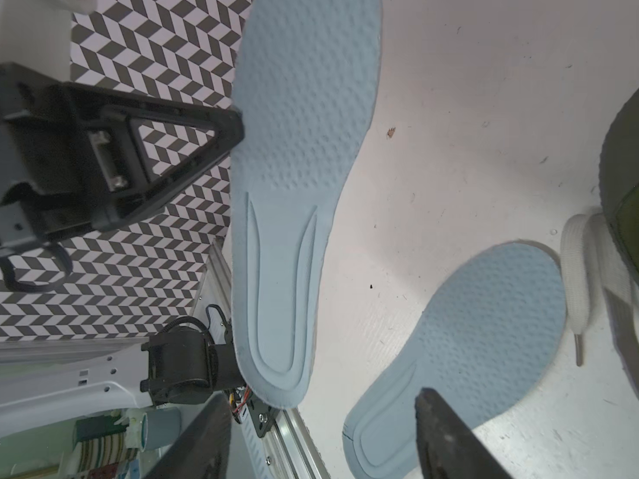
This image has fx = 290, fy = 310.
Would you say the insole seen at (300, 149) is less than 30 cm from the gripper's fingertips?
yes
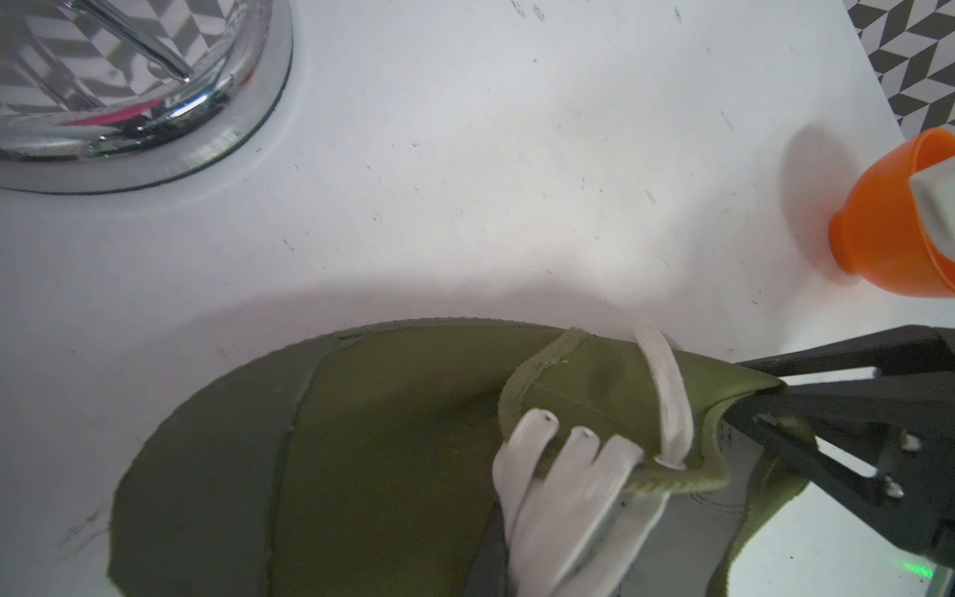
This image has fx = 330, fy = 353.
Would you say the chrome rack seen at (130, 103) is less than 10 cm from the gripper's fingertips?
no
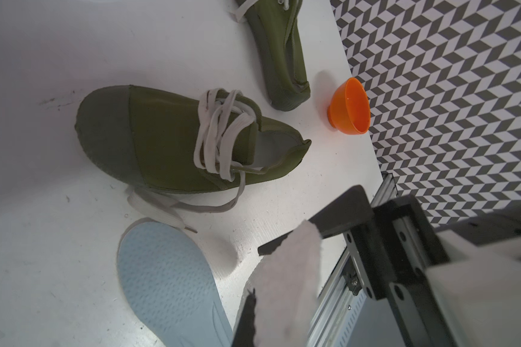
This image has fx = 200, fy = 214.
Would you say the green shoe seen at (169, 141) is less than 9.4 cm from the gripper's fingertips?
no
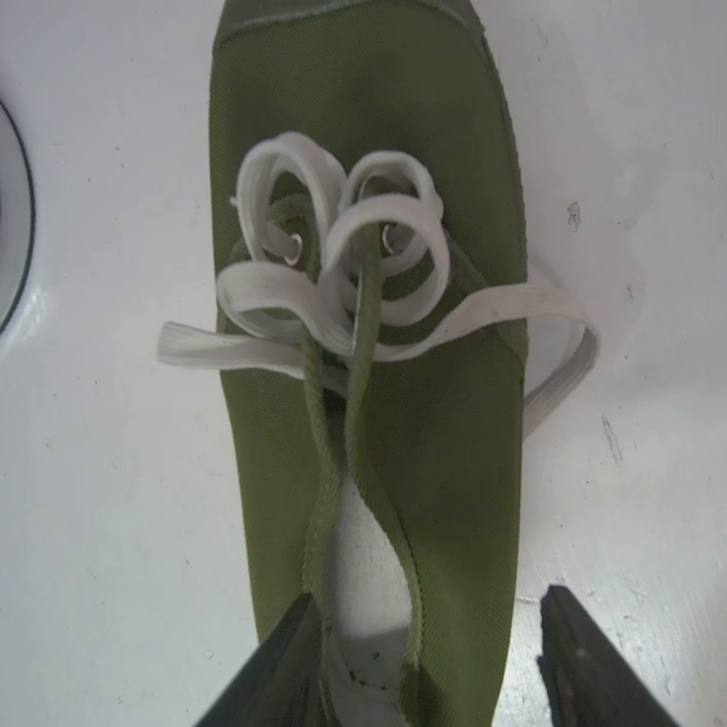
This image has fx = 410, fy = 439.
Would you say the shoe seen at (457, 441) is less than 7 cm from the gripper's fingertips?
yes
